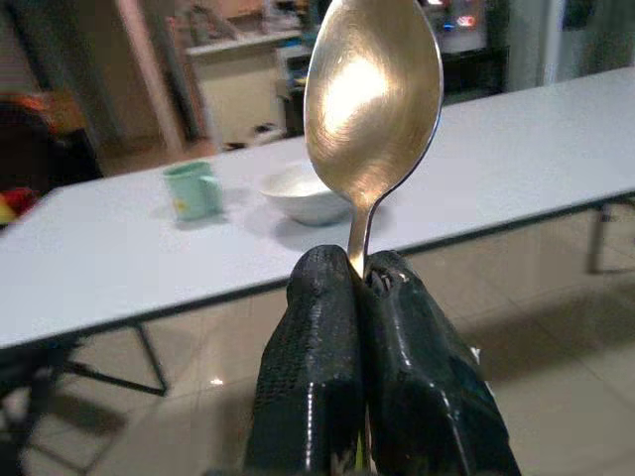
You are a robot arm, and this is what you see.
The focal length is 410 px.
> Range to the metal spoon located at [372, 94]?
It's 0.118 m away.
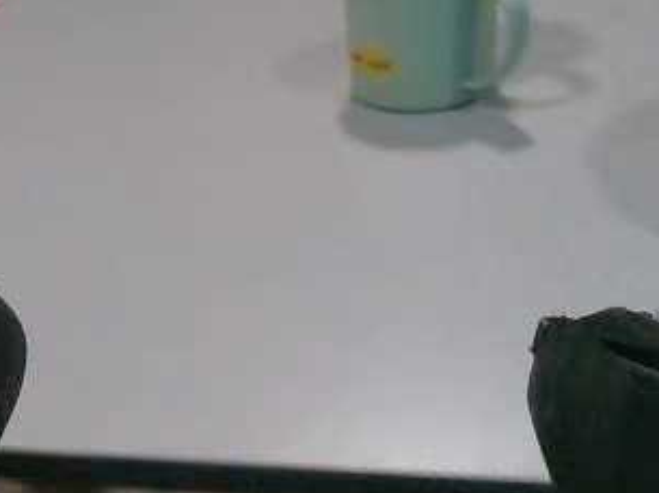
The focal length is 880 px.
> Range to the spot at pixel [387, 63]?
It's 0.447 m away.
